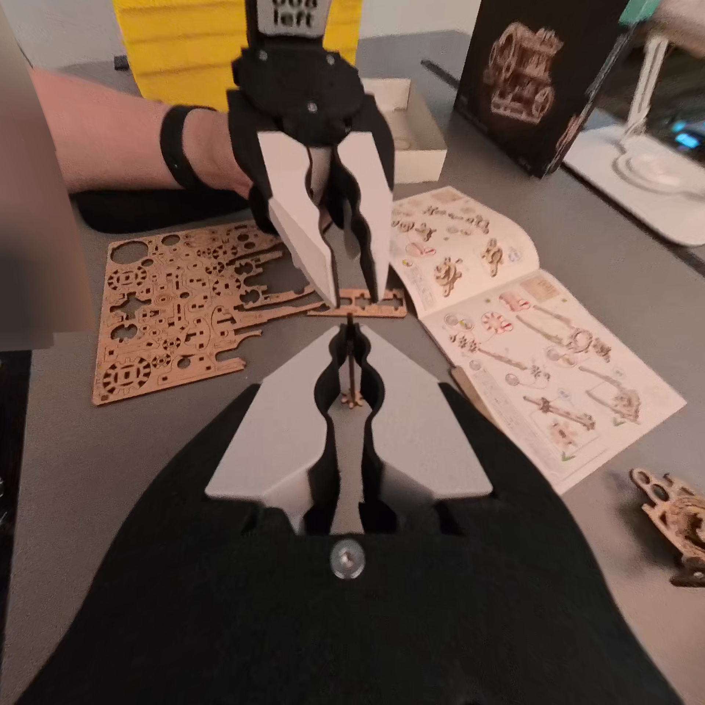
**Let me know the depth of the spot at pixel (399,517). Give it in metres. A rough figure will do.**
0.08 m

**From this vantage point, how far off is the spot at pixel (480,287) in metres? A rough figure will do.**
0.27 m

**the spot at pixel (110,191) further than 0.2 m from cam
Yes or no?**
yes

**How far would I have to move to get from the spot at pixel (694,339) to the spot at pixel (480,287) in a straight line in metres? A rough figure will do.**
0.18 m

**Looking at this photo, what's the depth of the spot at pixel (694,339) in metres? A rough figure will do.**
0.25 m

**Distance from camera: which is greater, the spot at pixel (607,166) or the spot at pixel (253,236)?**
the spot at pixel (607,166)

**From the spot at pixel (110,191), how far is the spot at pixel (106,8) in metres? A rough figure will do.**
2.51 m

